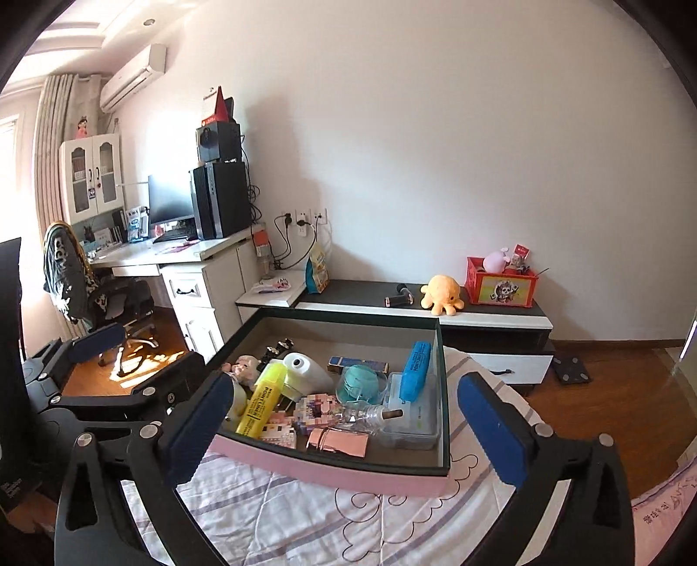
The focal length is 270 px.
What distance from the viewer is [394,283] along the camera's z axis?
1398 mm

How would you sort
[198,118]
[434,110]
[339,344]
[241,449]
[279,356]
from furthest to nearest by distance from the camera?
[198,118] > [434,110] > [339,344] > [279,356] > [241,449]

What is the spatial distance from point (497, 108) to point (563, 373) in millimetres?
1480

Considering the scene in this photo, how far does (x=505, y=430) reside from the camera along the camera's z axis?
7.3cm

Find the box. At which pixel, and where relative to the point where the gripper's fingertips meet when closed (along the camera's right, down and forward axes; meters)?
[331, 473], offset (-0.011, 0.113, 0.066)

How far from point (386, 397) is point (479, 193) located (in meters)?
1.229

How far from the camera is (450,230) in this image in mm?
1244

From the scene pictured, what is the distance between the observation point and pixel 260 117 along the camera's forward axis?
119.1 centimetres

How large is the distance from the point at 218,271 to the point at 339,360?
0.949 m

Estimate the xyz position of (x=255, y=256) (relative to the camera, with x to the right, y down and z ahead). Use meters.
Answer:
(-0.476, -0.226, 1.383)

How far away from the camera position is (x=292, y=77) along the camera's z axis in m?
1.059

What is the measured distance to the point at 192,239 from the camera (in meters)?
1.257

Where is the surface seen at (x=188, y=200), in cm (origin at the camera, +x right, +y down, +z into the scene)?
(-91.2, -57.4, 132.1)

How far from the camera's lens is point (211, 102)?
3.134 ft

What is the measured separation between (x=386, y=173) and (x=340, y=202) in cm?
27.9

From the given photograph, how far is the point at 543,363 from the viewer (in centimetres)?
98.3

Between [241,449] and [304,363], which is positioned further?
[304,363]

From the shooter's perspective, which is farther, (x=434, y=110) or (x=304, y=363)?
(x=434, y=110)
